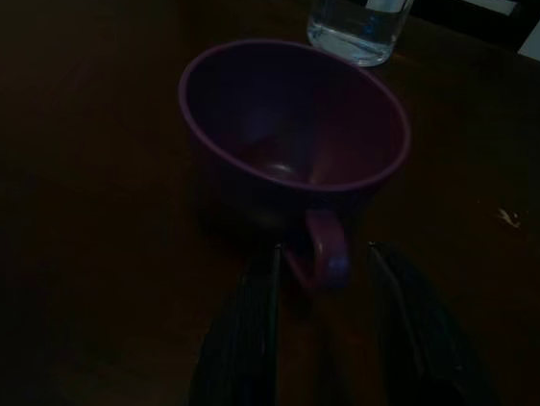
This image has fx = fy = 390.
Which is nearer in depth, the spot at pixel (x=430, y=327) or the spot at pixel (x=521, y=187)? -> spot at pixel (x=430, y=327)
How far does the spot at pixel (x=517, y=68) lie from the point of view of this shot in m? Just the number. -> 0.34
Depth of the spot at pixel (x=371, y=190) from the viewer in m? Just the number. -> 0.14
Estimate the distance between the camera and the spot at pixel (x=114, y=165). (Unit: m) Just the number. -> 0.20
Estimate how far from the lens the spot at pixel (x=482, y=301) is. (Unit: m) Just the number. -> 0.18
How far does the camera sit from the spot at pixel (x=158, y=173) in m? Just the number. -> 0.20
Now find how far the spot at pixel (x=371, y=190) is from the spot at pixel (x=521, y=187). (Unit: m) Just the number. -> 0.15
